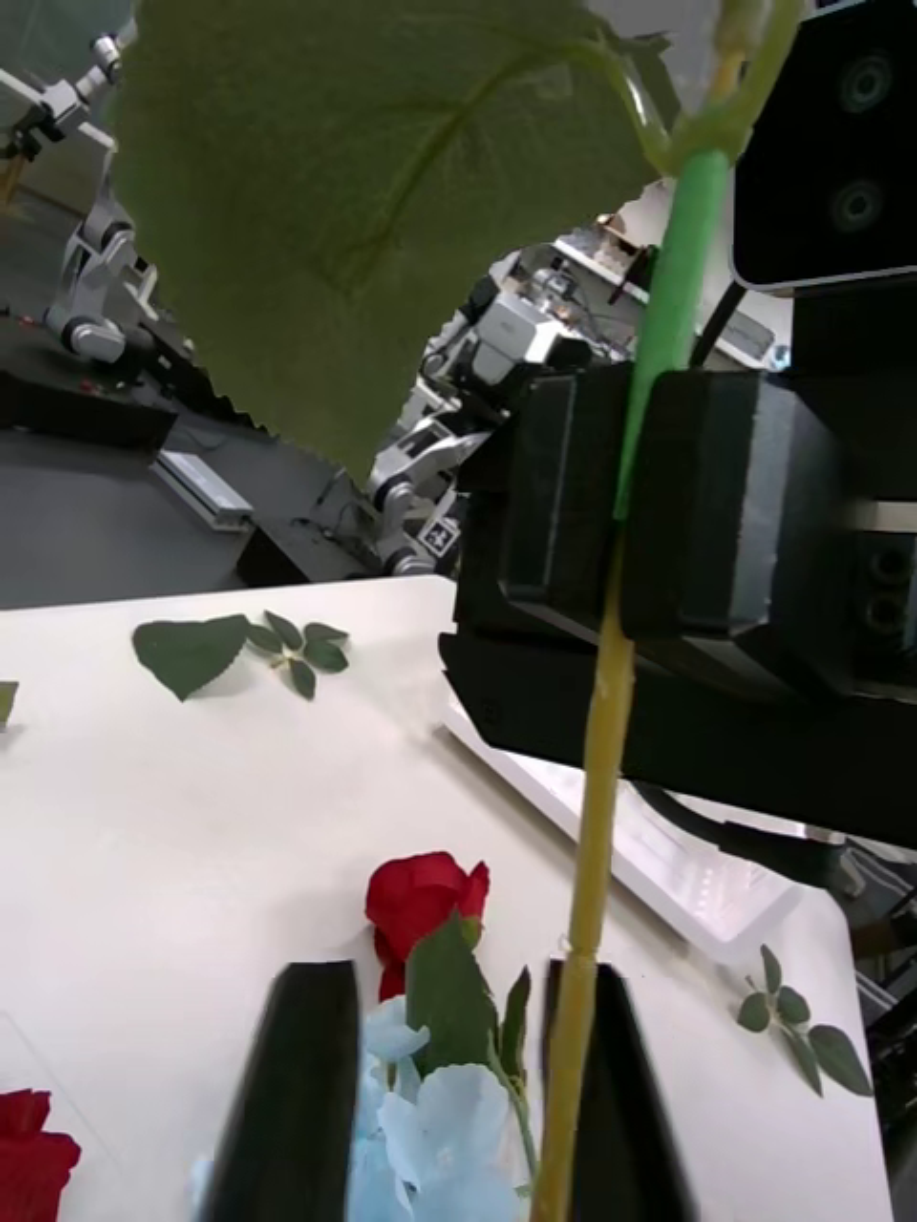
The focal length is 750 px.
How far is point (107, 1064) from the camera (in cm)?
31.8
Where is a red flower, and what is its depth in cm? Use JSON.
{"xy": [405, 902], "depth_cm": 43.3}
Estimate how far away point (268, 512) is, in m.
3.077
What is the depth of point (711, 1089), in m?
0.526
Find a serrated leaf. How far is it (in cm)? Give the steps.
Location: (182, 659)
Edges: (142, 662), (235, 655)
Apparent span = sqrt((235 - 142)^2 + (662 - 655)^2) = 93 px
Actual span ≈ 6.8 cm
Depth = focal length * actual span / apparent span = 750 * 6.8 / 93 = 54.8 cm
